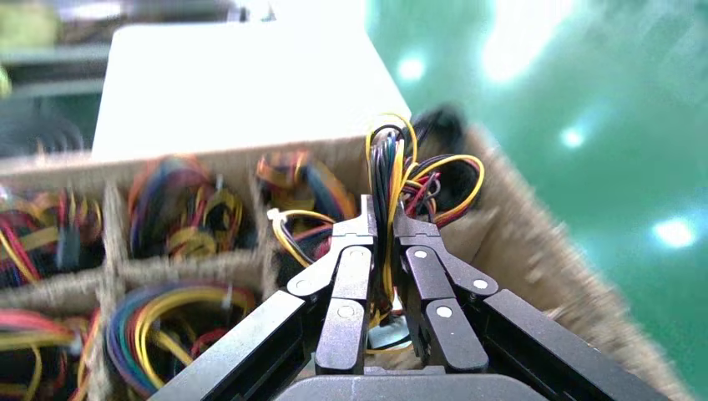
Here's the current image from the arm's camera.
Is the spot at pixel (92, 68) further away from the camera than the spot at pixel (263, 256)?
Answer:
yes
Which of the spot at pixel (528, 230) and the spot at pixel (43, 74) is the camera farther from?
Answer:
the spot at pixel (43, 74)
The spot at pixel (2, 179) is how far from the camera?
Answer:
about 0.223 meters
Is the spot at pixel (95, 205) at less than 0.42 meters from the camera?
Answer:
yes
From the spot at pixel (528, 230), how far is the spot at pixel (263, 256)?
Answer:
about 0.185 meters
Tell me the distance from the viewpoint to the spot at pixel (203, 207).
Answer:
about 0.250 meters
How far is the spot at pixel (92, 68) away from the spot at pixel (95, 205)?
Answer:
about 1.145 meters
